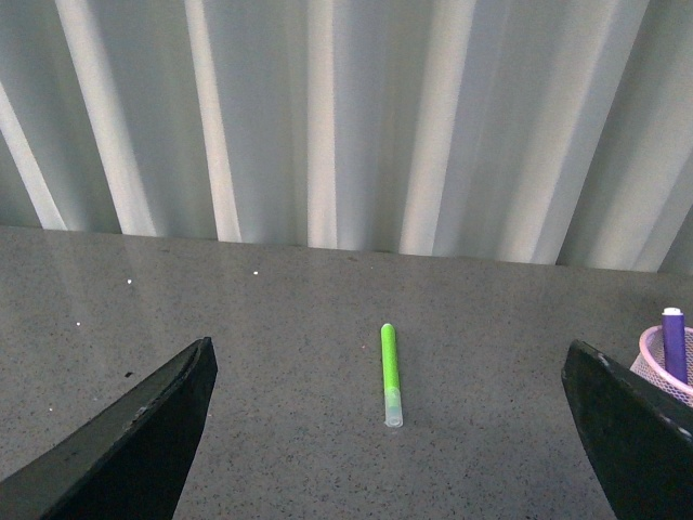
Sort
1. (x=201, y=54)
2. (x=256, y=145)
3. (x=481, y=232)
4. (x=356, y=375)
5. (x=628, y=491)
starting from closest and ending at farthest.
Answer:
1. (x=628, y=491)
2. (x=356, y=375)
3. (x=201, y=54)
4. (x=256, y=145)
5. (x=481, y=232)

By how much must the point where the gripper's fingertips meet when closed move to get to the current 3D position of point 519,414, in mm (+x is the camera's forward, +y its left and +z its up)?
(317, -159, -123)

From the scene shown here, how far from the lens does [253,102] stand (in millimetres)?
587

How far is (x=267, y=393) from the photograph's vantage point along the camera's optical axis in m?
0.428

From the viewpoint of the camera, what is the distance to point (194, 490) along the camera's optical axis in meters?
0.341

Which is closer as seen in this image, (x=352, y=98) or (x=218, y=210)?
(x=352, y=98)

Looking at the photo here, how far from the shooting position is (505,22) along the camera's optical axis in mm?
512

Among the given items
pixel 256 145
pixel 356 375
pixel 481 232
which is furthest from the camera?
pixel 481 232

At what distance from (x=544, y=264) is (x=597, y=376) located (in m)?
0.637

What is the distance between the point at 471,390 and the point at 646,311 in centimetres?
31.7

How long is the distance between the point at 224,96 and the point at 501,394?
486 millimetres

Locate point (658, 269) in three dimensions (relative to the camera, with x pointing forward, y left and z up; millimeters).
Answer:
(680, -497, -5)

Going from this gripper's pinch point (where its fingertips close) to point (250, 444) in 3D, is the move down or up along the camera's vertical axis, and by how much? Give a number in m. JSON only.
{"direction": "down", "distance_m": 0.135}

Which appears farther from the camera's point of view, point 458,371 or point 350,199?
point 350,199

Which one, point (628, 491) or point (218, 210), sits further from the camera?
point (218, 210)

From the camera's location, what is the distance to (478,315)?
55.1 cm

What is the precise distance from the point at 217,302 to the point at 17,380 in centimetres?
21.7

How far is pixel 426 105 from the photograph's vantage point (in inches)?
22.06

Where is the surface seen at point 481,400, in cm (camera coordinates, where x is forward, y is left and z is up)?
(43.2, -13.5, -13.5)

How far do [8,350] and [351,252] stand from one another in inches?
17.55

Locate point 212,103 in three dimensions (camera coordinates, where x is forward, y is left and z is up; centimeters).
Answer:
(55.9, 17.3, 21.1)

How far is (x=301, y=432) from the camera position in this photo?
1.281 feet

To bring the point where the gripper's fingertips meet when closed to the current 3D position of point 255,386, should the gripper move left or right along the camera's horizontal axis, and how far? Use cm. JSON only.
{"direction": "left", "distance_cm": 10.1}

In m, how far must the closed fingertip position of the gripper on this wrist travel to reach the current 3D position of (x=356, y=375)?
0.364

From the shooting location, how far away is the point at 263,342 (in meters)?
0.491

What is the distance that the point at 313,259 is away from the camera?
2.157ft

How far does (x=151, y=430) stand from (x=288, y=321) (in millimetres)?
456
